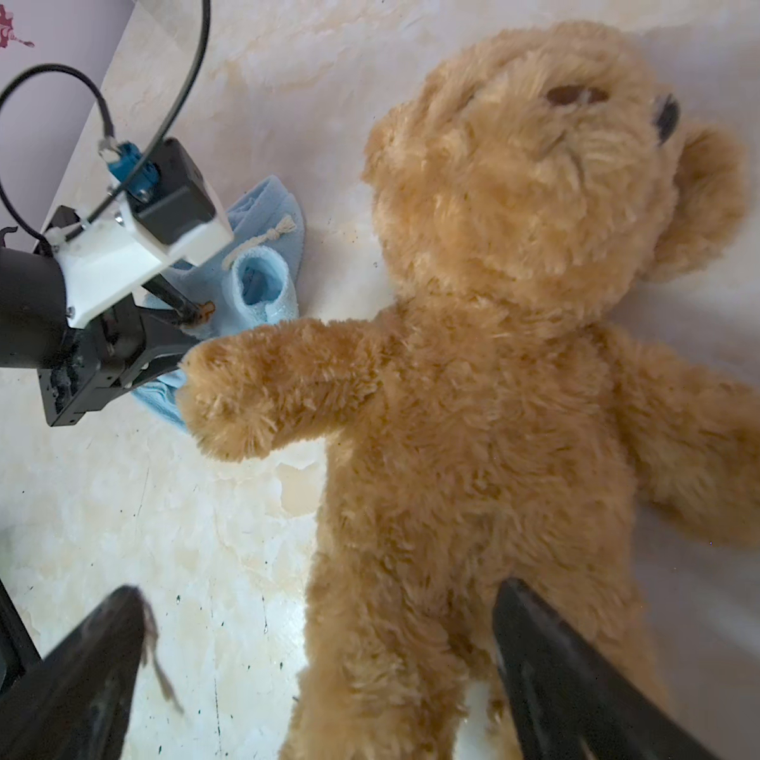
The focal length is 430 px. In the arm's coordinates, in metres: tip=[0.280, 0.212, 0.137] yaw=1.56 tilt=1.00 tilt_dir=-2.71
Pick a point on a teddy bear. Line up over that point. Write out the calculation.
Teddy bear: at (505, 423)
Where the gripper would land: (387, 590)
Error right in the image ≈ 0.038 m
Error up in the image ≈ 0.044 m
Image right, in the arm's axes = (cos(yaw), sin(yaw)) = (cos(1.56), sin(1.56)) = (0.011, 1.000)
Image up, in the arm's axes = (-sin(yaw), cos(yaw)) = (-1.000, 0.011)
Move = error right × image right + error up × image up = 0.038 × (0.011, 1.000) + 0.044 × (-1.000, 0.011) = (-0.044, 0.038) m
Target = tip + move = (0.280, 0.212) + (-0.044, 0.038) = (0.236, 0.250) m
Distance to move = √((-0.044)² + 0.038²) = 0.058 m
Lined up before the move (within 0.02 m)? 0.058 ≥ 0.02, so no
